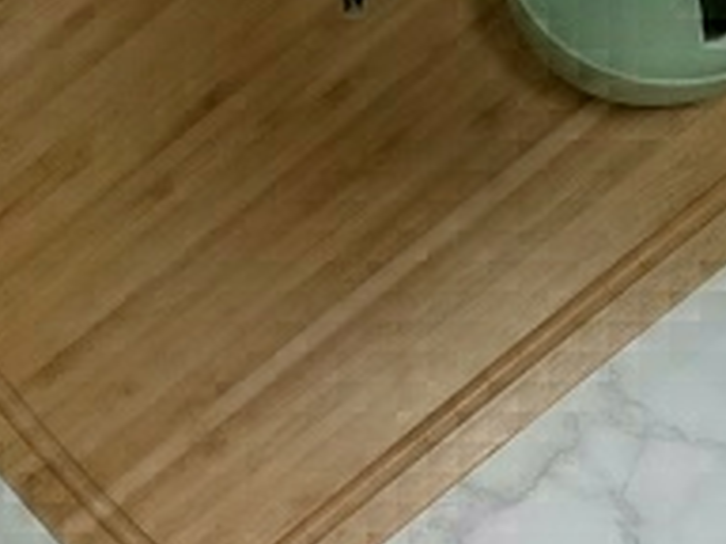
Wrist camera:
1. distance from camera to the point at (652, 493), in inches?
Roughly 16.9 in.
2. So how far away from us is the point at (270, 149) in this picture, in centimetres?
43.3 cm, roughly.
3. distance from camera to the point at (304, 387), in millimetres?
Approximately 428 mm.
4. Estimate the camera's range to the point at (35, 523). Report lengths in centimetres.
44.6 cm or so.
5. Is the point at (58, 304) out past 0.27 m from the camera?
Yes
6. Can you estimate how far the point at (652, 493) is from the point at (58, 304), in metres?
Close to 0.228 m.
